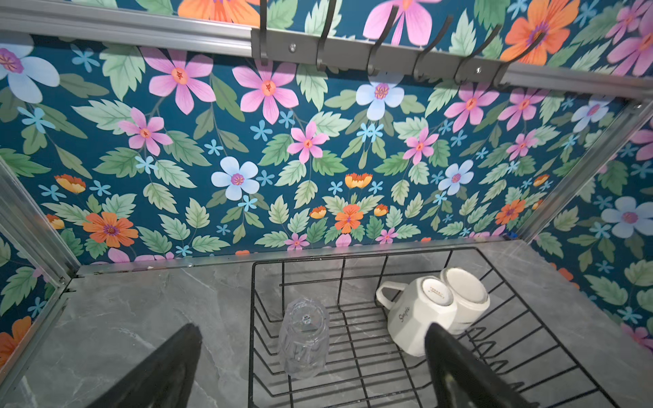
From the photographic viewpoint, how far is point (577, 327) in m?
0.497

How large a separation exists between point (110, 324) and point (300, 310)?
332 millimetres

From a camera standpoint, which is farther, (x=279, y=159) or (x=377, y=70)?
(x=279, y=159)

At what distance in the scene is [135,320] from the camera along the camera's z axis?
395 millimetres

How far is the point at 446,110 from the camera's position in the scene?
1.431ft

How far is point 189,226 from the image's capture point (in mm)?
469

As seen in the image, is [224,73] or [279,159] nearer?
[224,73]

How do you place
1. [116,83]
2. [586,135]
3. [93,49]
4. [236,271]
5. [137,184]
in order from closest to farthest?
[93,49] < [116,83] < [137,184] < [236,271] < [586,135]

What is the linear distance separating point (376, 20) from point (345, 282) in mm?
444

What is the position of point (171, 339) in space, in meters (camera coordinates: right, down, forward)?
(-0.051, 0.045, 0.081)

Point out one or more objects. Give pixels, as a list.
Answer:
- clear glass (304,339)

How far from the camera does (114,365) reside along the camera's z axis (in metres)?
0.343

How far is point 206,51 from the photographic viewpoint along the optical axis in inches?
11.36

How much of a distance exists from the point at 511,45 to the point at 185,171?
59.1cm

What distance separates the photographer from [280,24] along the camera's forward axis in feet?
1.001

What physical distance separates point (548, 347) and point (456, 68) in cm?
53.7

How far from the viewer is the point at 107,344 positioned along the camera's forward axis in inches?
14.28

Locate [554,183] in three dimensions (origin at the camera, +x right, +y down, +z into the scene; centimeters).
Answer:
(65.2, -5.6, 62.1)
